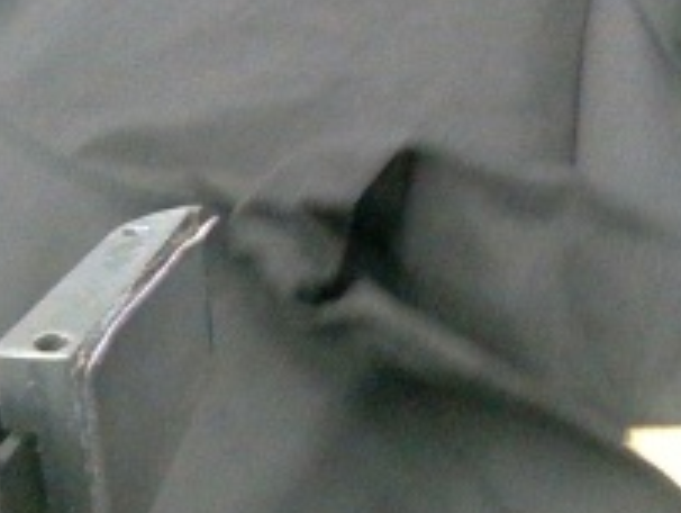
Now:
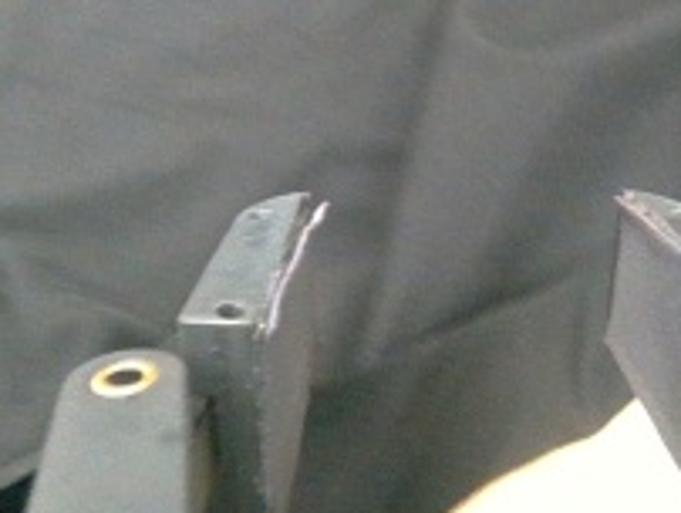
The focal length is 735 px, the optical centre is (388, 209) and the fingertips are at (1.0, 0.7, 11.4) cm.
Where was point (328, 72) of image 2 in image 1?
[455, 12]
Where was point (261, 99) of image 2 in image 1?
[387, 34]
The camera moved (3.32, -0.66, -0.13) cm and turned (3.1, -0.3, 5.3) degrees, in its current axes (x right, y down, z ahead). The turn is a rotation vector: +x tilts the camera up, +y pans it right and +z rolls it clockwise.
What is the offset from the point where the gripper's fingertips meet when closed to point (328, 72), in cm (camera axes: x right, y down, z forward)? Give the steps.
Match in image 1: (455, 12)
Lens distortion: small
With the camera's turn undone = (455, 12) rotated by (-3.1, 0.3, -5.3) degrees = (442, 49)
Disparity in x = 442 − 328 = 114 px
Pixels from centre = 442 − 388 = 54 px
Depth = (focal length × move right − pixels from centre × move ahead) ÷ disparity = (735 × 3.32 − 54 × (-0.13)) ÷ 114 = (2440.2 − (-7.02)) ÷ 114 = 2447.22 ÷ 114 = 21.5 cm
Right of the camera = (x − centre x) × depth ÷ focal length = (328 − 388) × 21.5 ÷ 735 = -1.8 cm
Down from the camera = (y − centre y) × depth ÷ focal length = (72 − 209) × 21.5 ÷ 735 = -4.0 cm
From the fingertips = (right, down, depth) − fingertips = (-1.8, -4.0, 21.5) − (1.0, 0.7, 11.4) = (-2.8, -4.7, 10.1) cm
Between the fingers? no
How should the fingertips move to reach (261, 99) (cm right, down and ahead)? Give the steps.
Match in image 1: (387, 34)
Lens distortion: small
With the camera's turn undone = (387, 34) rotated by (-3.1, 0.3, -5.3) degrees = (377, 76)
Disparity in x = 377 − 261 = 116 px
Pixels from centre = 377 − 388 = -11 px
Depth = (focal length × move right − pixels from centre × move ahead) ÷ disparity = (735 × 3.32 − (-11) × (-0.13)) ÷ 116 = (2440.2 − 1.43) ÷ 116 = 2438.77 ÷ 116 = 21.0 cm
Right of the camera = (x − centre x) × depth ÷ focal length = (261 − 388) × 21.0 ÷ 735 = -3.6 cm
Down from the camera = (y − centre y) × depth ÷ focal length = (99 − 209) × 21.0 ÷ 735 = -3.1 cm
From the fingertips = (right, down, depth) − fingertips = (-3.6, -3.1, 21.0) − (1.0, 0.7, 11.4) = (-4.6, -3.8, 9.6) cm
Between the fingers? no
